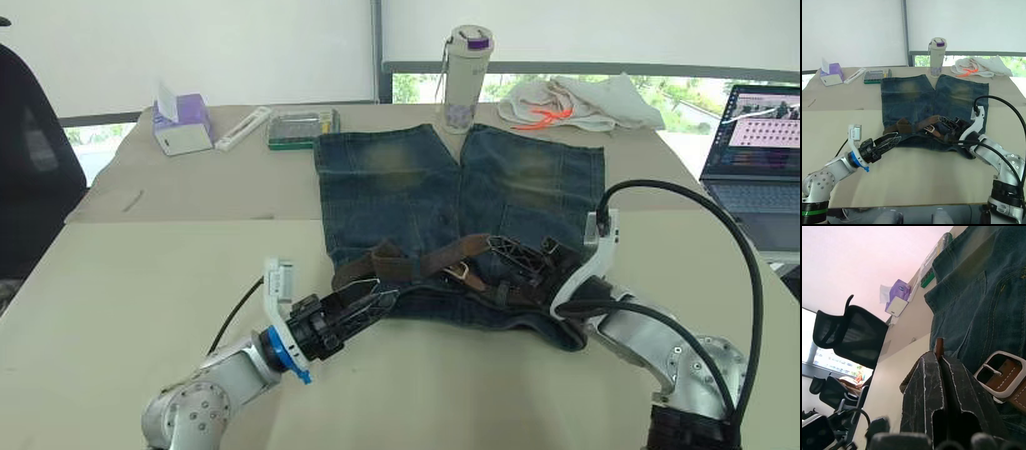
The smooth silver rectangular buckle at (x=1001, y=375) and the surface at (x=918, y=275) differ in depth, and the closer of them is the smooth silver rectangular buckle at (x=1001, y=375).
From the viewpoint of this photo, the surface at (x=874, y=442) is 4.8 cm away.
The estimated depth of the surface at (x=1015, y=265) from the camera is 21.5 cm.
